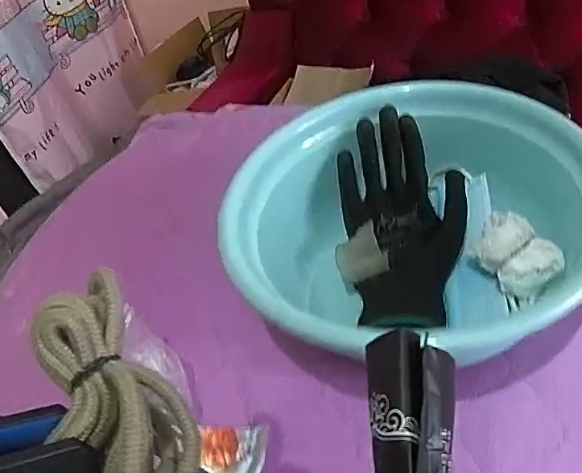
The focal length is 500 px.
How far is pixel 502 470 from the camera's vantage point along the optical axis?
0.252 meters

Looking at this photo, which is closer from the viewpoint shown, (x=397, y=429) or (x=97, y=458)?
(x=397, y=429)

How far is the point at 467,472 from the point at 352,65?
3.644 ft

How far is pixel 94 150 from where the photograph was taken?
155.7cm

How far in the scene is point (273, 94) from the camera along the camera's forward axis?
1.219 m

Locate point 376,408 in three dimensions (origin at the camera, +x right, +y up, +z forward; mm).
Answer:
(17, -36, 97)

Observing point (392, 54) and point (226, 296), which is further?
point (392, 54)

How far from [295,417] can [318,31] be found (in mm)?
1103

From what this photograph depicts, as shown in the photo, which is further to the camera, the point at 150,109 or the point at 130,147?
the point at 150,109

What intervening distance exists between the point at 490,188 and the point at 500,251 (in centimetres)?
9.3

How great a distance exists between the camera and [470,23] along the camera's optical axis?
40.90 inches

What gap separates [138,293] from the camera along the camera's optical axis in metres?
0.452

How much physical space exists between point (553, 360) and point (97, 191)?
0.536 metres

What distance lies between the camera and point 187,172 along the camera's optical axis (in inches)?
22.17

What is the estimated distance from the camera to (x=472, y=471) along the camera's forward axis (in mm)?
258

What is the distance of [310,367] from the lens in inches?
13.68

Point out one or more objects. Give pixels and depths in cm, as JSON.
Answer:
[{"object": "black glossy folded packet", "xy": [407, 453], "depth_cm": 8.9}, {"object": "light-blue flat cloth", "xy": [481, 300], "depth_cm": 32.9}, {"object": "black knit glove", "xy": [400, 227], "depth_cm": 37.0}]

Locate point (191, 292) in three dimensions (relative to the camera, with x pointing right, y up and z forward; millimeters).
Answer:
(-89, -46, 433)
